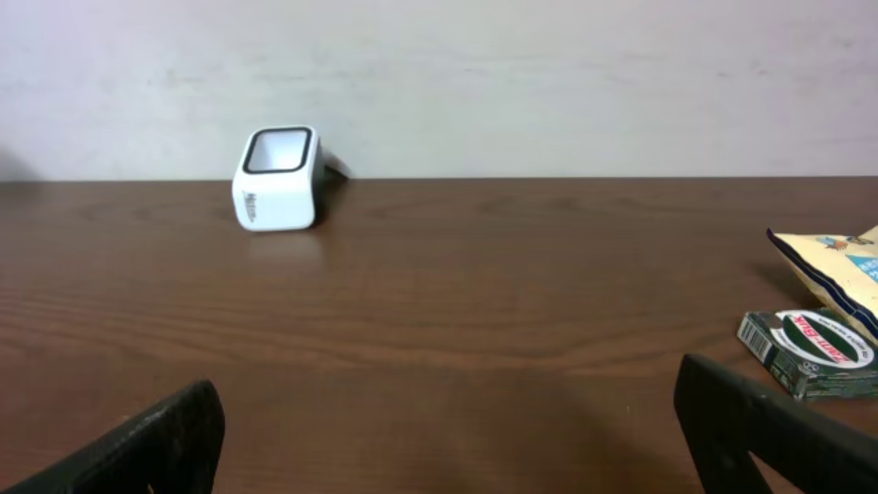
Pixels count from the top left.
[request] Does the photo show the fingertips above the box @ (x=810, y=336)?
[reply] No.
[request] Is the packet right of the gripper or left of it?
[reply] Right.
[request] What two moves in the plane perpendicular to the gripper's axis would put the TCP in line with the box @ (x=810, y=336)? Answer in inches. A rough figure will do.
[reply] Right 10 inches, down 4 inches.
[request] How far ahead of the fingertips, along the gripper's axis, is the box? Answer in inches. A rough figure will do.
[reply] 7 inches.
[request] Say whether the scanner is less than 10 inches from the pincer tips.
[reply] No.
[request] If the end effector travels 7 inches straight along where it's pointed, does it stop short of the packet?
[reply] Yes.
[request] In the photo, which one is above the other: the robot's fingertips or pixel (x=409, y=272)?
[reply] Pixel (x=409, y=272).
